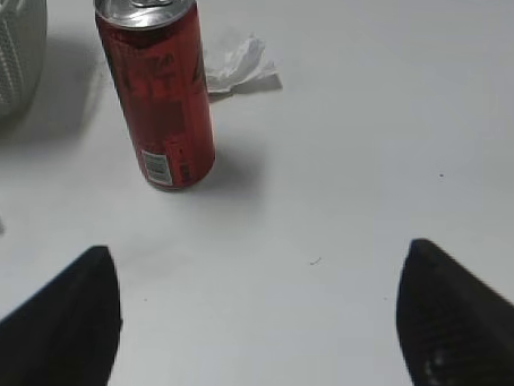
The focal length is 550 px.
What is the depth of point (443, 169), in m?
0.404
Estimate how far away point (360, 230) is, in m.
0.374
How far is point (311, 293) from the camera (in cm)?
34.7
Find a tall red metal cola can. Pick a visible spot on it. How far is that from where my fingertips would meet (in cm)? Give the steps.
Where the fingertips would meet: pixel (262, 289), depth ~ 12.1 cm
Tall red metal cola can: pixel (154, 78), depth ~ 31.3 cm
Forward = object depth - fingertip depth = 31.3 - 12.1 = 19.2 cm
Right of the fingertips ~ -6.2 cm
Down from the fingertips ~ -7.9 cm
Total distance = sqrt(forward**2 + right**2 + down**2) = sqrt(19.2**2 + (-6.2)**2 + (-7.9)**2) = 21.7 cm
